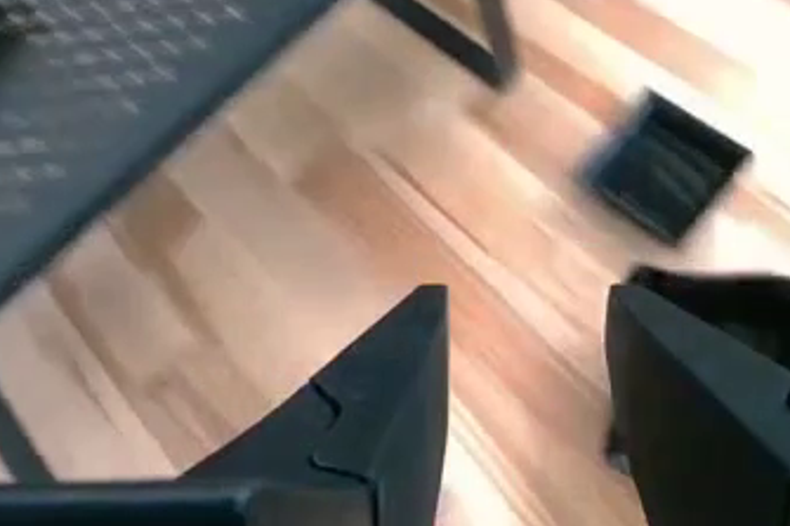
(1) How far away from the viewer does the small square black dish near column 668, row 161 sit? In m, please. Just the number.
Solution: 0.376
(2) Measure the width of the small square black dish near column 668, row 161 from the image. In m, please. Just the number.
Solution: 0.057
